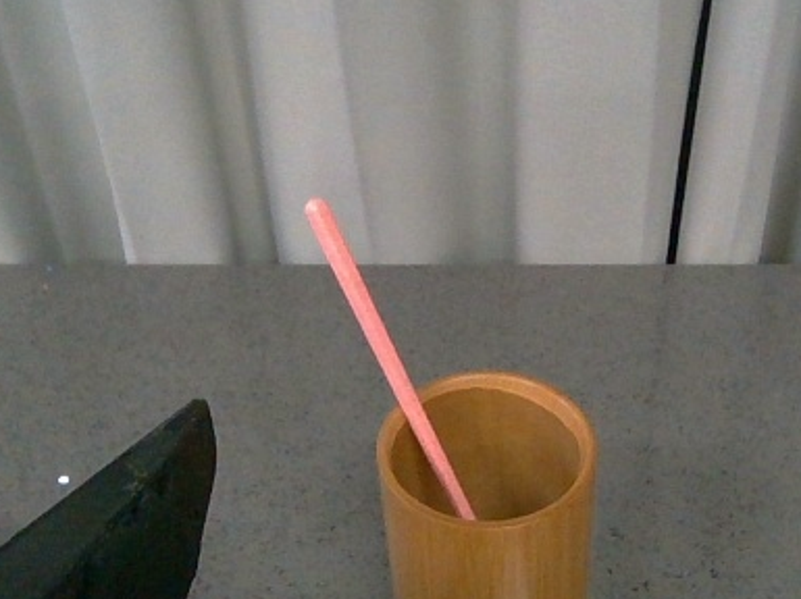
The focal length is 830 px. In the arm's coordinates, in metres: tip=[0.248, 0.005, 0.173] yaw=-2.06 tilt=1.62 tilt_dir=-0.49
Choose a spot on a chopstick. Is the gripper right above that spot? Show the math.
Chopstick: pixel (390, 373)
Where the gripper would land: below the picture
Error right in the picture ≈ -0.043 m
Error up in the picture ≈ 0.181 m
Picture right, in the arm's axes = (cos(yaw), sin(yaw)) = (cos(-2.06), sin(-2.06)) = (-0.470, -0.883)
Picture up, in the arm's axes = (-sin(yaw), cos(yaw)) = (0.883, -0.470)
Move = error right * picture right + error up * picture up = -0.043 * (-0.470, -0.883) + 0.181 * (0.883, -0.470) = (0.180, -0.047) m
New position = tip + move = (0.248, 0.005) + (0.180, -0.047) = (0.428, -0.042) m
Distance to move = sqrt(0.180^2 + (-0.047)^2) = 0.186 m
Lined up (within 0.02 m)? 0.186 >= 0.02, so no
